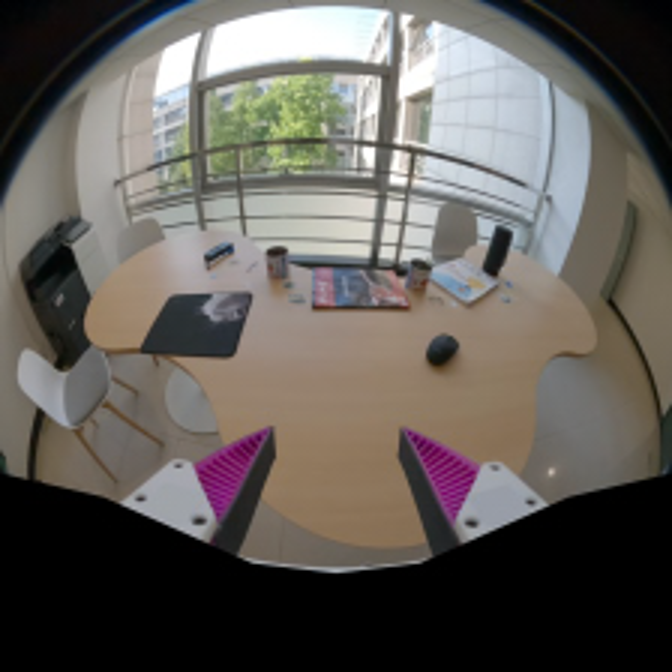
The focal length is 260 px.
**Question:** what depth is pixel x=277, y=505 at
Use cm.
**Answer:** It's roughly 35.8 cm from the lens.

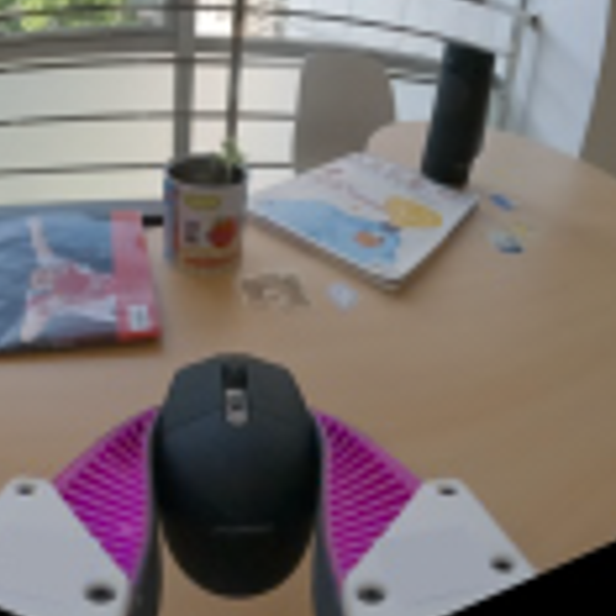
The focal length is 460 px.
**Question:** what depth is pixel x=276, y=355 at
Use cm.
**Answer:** It's roughly 33.6 cm from the lens.

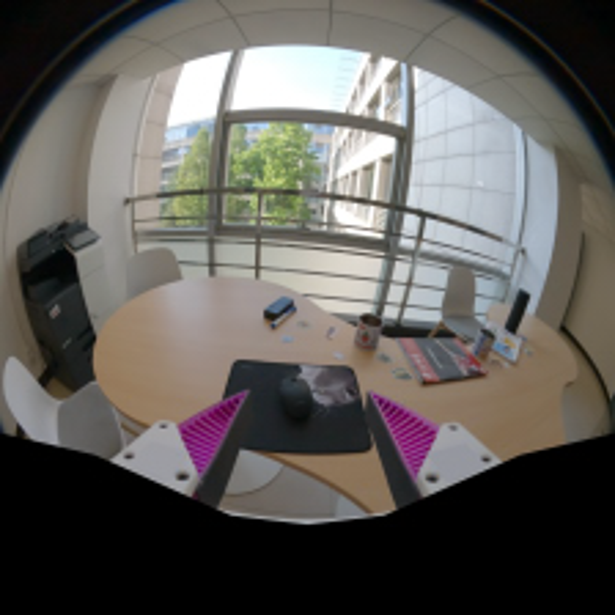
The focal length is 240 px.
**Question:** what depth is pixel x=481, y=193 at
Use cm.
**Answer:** It's roughly 171.9 cm from the lens.

